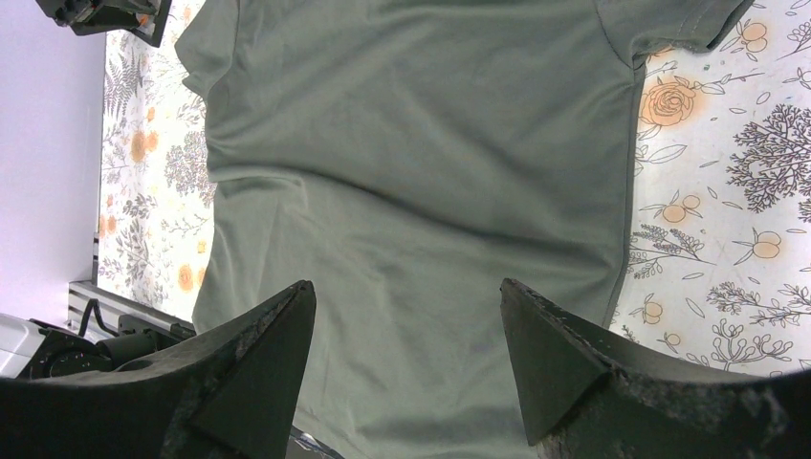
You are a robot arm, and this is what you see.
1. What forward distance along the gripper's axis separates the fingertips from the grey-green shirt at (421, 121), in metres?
~0.205 metres
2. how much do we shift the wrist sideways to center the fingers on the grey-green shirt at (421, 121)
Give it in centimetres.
right: 1.0 centimetres
